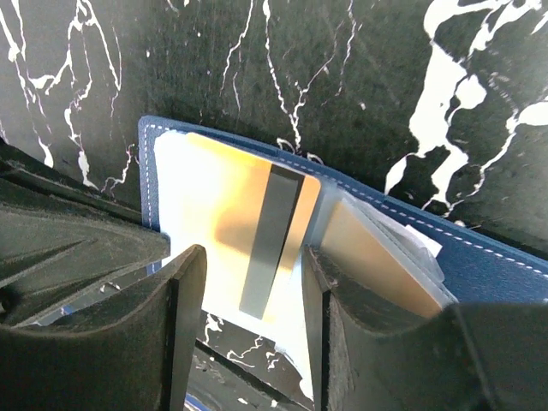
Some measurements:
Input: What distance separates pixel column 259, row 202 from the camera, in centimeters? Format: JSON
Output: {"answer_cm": 14.5}
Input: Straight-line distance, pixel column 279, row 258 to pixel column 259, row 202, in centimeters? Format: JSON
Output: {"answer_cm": 2.7}
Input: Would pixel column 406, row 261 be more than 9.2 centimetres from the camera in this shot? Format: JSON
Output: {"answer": true}
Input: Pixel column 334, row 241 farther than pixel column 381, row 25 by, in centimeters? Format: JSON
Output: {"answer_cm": 3.0}
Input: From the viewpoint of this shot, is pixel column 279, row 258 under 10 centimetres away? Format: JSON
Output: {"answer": false}
